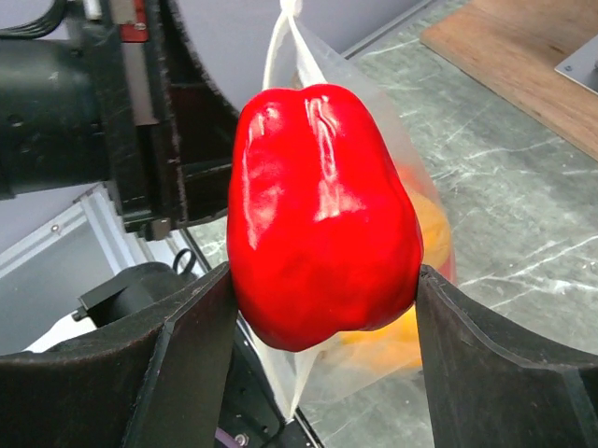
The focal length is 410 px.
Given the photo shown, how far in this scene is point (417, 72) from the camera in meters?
0.53

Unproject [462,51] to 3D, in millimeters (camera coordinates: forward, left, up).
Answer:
(509, -214, 226)

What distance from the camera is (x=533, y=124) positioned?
445 millimetres

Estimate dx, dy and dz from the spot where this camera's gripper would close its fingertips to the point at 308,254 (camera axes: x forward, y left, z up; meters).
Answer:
(-0.024, 0.007, 0.009)

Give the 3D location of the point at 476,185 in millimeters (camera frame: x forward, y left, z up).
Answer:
(429, -197, 43)

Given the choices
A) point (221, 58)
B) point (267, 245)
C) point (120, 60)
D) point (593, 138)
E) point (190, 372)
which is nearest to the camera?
point (190, 372)

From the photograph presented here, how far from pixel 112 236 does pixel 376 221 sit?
18.29 inches

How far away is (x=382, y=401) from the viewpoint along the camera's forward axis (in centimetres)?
35.5

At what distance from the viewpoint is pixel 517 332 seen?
0.264ft

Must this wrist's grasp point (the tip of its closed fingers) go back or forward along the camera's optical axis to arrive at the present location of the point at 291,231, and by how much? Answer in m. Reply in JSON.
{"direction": "back", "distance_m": 0.024}

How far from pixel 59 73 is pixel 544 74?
0.51m

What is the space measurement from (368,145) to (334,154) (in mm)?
12

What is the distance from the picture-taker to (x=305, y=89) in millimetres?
141

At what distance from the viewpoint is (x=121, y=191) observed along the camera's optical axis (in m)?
0.16

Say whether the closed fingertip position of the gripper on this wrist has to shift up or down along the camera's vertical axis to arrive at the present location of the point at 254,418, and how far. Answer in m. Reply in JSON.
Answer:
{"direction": "down", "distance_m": 0.157}

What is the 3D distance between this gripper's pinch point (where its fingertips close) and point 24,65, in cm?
12.7

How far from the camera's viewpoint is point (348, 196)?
4.95 inches

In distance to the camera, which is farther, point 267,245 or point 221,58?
point 221,58

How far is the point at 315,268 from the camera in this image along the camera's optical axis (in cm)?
12.5

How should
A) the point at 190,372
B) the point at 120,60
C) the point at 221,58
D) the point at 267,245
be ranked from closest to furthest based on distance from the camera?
the point at 190,372, the point at 267,245, the point at 120,60, the point at 221,58

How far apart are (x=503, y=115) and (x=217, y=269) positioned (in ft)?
1.47

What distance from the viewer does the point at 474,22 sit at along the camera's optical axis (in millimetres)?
528

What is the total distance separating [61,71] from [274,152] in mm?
85

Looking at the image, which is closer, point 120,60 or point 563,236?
point 120,60

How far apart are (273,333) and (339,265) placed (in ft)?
0.10

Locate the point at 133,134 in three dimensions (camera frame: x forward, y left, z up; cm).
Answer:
(15.7, 6.1, 3.3)

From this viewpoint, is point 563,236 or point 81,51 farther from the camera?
point 563,236
